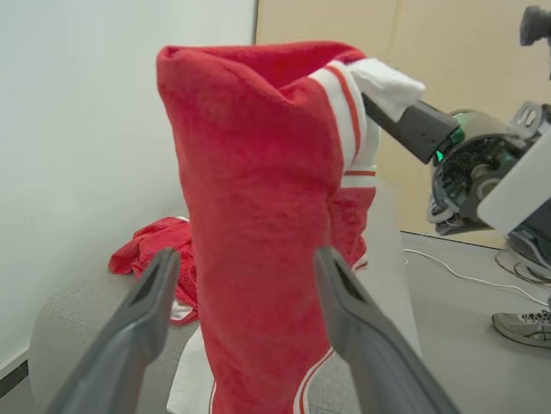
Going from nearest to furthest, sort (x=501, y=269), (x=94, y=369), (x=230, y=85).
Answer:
(x=94, y=369)
(x=230, y=85)
(x=501, y=269)

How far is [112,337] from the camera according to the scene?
0.069m

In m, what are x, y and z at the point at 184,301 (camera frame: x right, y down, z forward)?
(-0.116, 0.122, 0.417)

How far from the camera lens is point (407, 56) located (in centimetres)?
148.2

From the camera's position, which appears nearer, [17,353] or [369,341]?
[369,341]

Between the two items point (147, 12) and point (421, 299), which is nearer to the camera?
point (147, 12)

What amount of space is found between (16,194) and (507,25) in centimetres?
172.6

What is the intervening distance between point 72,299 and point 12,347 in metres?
0.357

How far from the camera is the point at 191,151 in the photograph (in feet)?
0.485

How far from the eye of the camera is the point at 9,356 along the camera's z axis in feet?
2.044

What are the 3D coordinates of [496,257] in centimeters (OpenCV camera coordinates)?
(96.2, 22.0, 153.4)

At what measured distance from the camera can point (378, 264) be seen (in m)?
0.630

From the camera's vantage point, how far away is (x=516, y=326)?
101.0 cm

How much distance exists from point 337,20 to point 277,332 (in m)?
1.571

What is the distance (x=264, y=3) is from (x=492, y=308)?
1.478 meters

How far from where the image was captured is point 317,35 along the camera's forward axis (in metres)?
1.489

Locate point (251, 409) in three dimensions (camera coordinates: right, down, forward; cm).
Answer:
(-1.3, 11.7, 18.5)

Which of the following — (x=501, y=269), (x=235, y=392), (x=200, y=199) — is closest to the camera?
(x=200, y=199)

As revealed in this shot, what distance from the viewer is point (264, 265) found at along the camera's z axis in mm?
158

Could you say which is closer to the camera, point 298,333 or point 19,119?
point 298,333

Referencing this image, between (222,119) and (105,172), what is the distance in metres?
0.801

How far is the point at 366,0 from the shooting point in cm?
142.8

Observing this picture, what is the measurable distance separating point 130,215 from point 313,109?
915 millimetres
